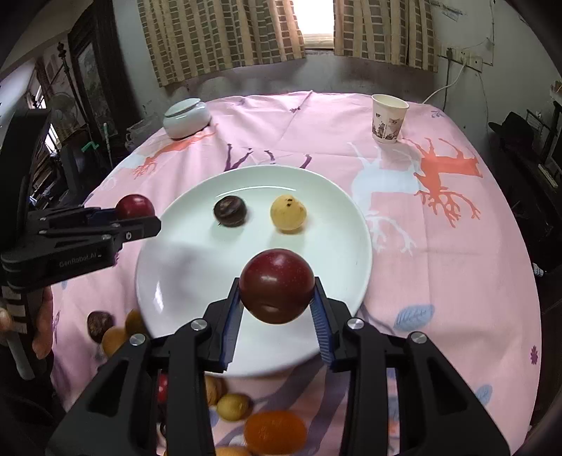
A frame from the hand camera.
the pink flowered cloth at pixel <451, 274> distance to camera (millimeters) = 171
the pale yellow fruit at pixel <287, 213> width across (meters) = 0.038
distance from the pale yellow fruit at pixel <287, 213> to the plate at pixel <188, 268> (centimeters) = 13.0
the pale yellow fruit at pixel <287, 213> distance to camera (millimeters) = 222
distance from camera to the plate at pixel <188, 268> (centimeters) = 23.2
